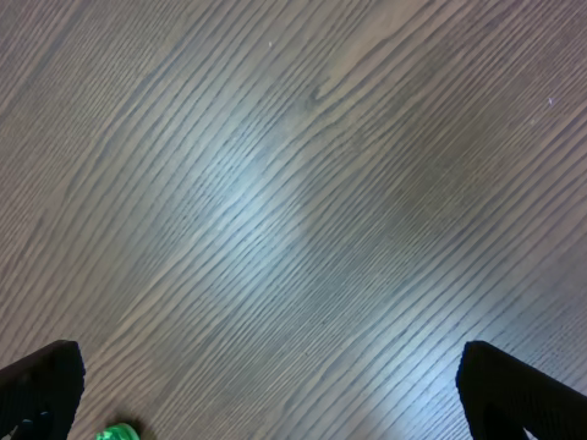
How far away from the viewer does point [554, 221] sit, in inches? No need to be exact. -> 13 in.
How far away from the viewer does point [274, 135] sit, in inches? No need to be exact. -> 13 in.
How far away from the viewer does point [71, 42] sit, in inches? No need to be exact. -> 13 in.
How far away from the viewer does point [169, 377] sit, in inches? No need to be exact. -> 15 in.
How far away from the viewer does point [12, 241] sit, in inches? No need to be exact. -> 14 in.
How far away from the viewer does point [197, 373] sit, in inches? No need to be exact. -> 14 in.
